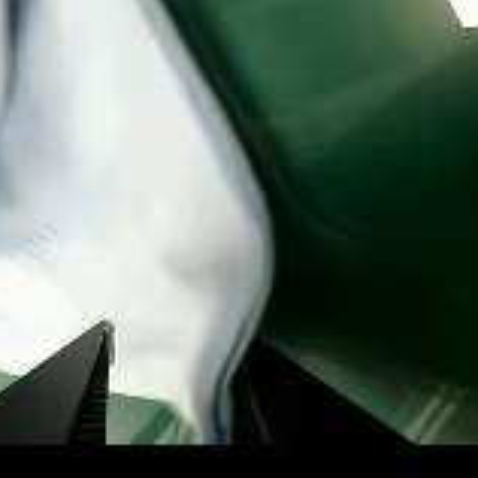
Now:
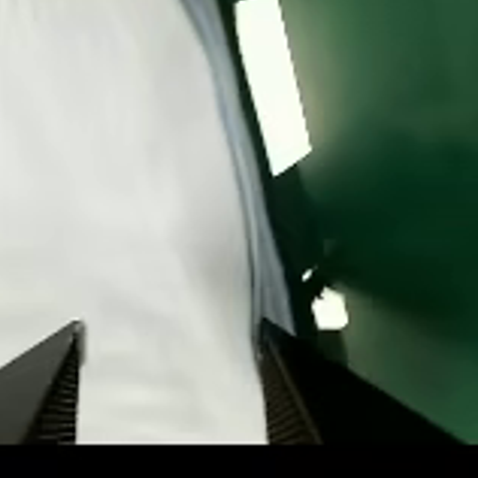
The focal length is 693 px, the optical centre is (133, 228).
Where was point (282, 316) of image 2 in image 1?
moved
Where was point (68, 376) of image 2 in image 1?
on the gripper
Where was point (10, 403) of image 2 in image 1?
on the gripper
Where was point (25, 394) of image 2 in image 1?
on the gripper
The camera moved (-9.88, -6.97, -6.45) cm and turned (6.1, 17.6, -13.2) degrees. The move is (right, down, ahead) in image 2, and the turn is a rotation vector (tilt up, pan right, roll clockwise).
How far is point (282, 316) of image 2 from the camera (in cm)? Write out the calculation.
In image 1: it moved, so can't triangulate
Depth ≈ 19.4 cm
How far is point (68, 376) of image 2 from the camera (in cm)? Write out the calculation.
In image 1: it moves with the camera, so can't triangulate
Depth ≈ 17.8 cm
